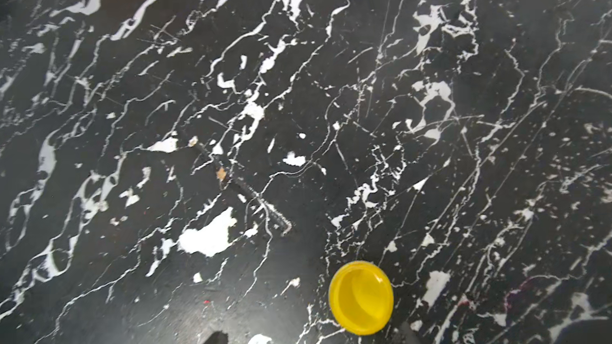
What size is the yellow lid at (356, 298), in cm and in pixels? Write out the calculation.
Physical span ≈ 3.1 cm
Edges: (328, 298), (393, 298)
Apparent span = 393 - 328 = 65 px
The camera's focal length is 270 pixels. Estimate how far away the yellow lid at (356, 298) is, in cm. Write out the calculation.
Distance from the camera = focal length × physical span / apparent span = 270 × 3.1 / 65 = 12.9 cm
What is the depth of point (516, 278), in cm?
15.1
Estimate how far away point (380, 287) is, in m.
0.129
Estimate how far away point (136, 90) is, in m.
0.212
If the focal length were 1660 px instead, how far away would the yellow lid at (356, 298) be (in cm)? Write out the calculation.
Distance from the camera = focal length × physical span / apparent span = 1660 × 3.1 / 65 = 79.2 cm
